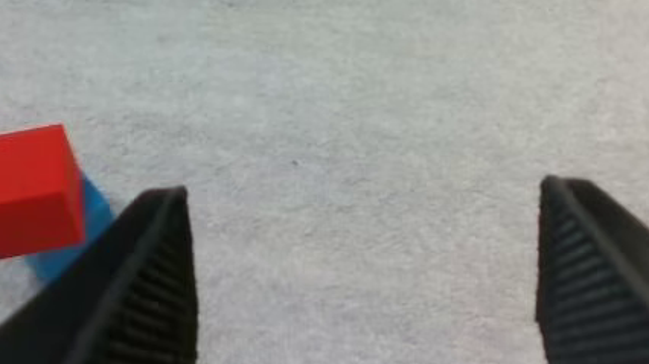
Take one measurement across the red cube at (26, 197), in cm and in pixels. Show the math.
Real span: about 5.1 cm
Opposite edges: (15, 132), (36, 252)
Span in the image = sqrt((36 - 15)^2 + (252 - 132)^2) = 122 px
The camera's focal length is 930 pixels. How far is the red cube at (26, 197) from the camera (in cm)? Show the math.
Depth = focal length * real span / span in the image = 930 * 5.1 / 122 = 38.9 cm
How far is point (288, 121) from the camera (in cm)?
50.0
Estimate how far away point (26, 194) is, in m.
0.370
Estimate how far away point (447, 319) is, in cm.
40.5
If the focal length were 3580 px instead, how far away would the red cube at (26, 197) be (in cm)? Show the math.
Depth = focal length * real span / span in the image = 3580 * 5.1 / 122 = 149.7 cm
